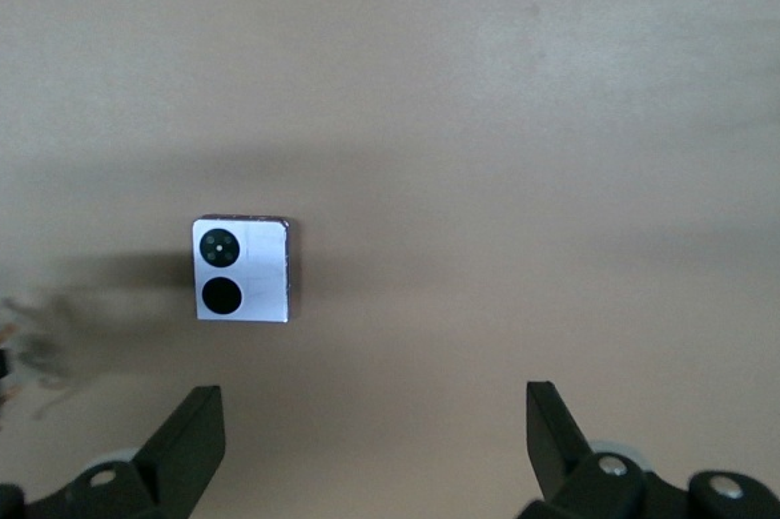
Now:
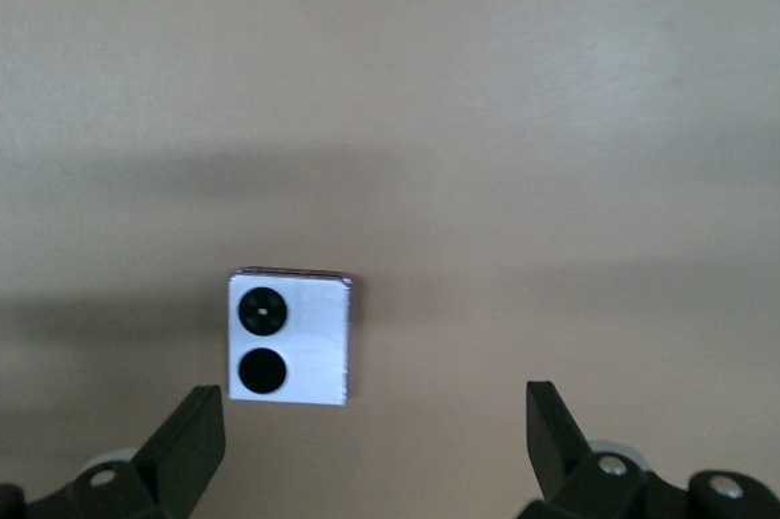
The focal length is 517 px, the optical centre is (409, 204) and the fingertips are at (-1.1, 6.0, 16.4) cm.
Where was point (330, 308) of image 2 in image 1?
[273, 244]
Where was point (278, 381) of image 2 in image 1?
[235, 304]
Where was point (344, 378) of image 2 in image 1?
[286, 300]
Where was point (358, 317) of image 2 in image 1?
[298, 252]
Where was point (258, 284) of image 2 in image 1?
[215, 226]
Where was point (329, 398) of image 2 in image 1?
[275, 316]
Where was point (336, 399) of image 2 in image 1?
[280, 317]
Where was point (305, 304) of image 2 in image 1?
[252, 241]
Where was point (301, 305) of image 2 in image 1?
[249, 242]
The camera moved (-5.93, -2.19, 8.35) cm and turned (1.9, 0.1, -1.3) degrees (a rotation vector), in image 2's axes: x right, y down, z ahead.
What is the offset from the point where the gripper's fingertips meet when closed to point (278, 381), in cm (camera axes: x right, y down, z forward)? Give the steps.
In image 1: (235, 304)
Lens distortion: small
With the camera's turn undone = (235, 304) rotated by (-1.9, -0.1, 1.3) degrees = (230, 318)
Parallax in y = 318 - 381 = -63 px
Pixels from centre = 318 - 204 = 114 px
Depth = (focal length * move down - pixels from centre * move ahead) / parallax = (517 * (-2.19) - 114 * 8.35) / (-63) = (-1132.23 - 951.9) / (-63) = -2084.13 / (-63) = 33.1 cm
Right of the camera = (x - centre x) * depth / focal length = (278 - 409) * 33.1 / 517 = -8.4 cm
Down from the camera = (y - centre y) * depth / focal length = (381 - 204) * 33.1 / 517 = 11.3 cm
From the fingertips = (right, down, depth) - fingertips = (-8.4, 11.3, 33.1) - (-1.1, 6.0, 16.4) = (-7.3, 5.3, 16.7) cm
Would closing now pinch that exact spot? no
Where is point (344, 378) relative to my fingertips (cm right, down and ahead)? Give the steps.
In image 1: (286, 300)
Lens distortion: small
With the camera's turn undone = (286, 300) rotated by (-1.9, -0.1, 1.3) degrees = (282, 315)
Parallax in y = 315 - 378 = -63 px
Pixels from centre = 315 - 204 = 111 px
Depth = (focal length * move down - pixels from centre * move ahead) / parallax = (517 * (-2.19) - 111 * 8.35) / (-63) = (-1132.23 - 926.85) / (-63) = -2059.08 / (-63) = 32.7 cm
Right of the camera = (x - centre x) * depth / focal length = (344 - 409) * 32.7 / 517 = -4.1 cm
Down from the camera = (y - centre y) * depth / focal length = (378 - 204) * 32.7 / 517 = 11.0 cm
From the fingertips = (right, down, depth) - fingertips = (-4.1, 11.0, 32.7) - (-1.1, 6.0, 16.4) = (-3.0, 5.0, 16.3) cm
Would closing now pinch that exact spot? no
